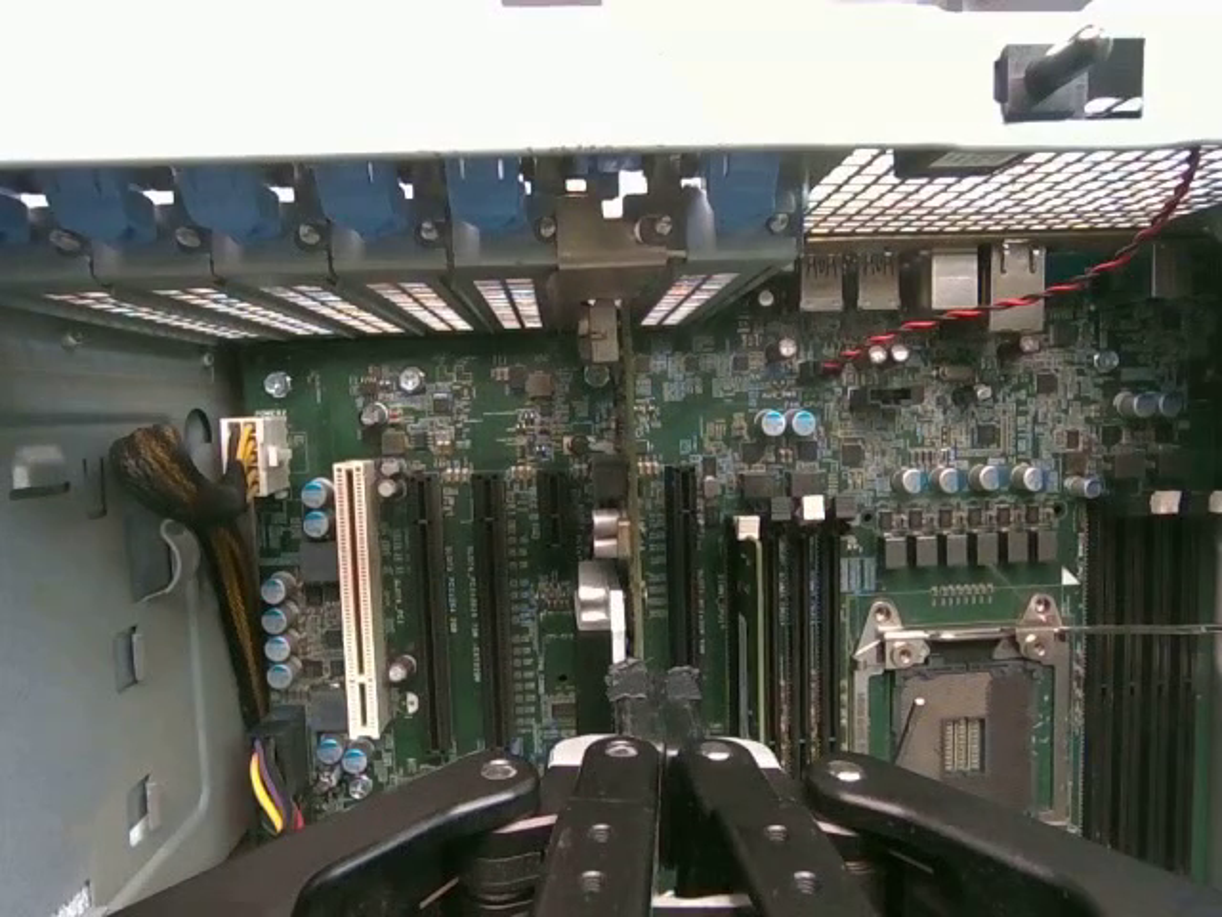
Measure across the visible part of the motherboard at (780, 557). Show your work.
Actual size ≈ 28.0 cm
Endpoints: (258, 539), (1097, 568)
Apparent size = √((1097 - 258)² + (568 - 539)²) = 840 px
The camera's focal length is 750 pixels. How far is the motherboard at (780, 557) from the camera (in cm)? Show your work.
Depth = focal length · actual size / apparent size = 750 · 28.0 / 840 = 25.0 cm
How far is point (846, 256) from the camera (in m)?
0.229
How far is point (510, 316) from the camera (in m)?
0.199
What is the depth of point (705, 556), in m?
0.247
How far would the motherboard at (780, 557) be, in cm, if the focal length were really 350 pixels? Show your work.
Depth = focal length · actual size / apparent size = 350 · 28.0 / 840 = 11.7 cm
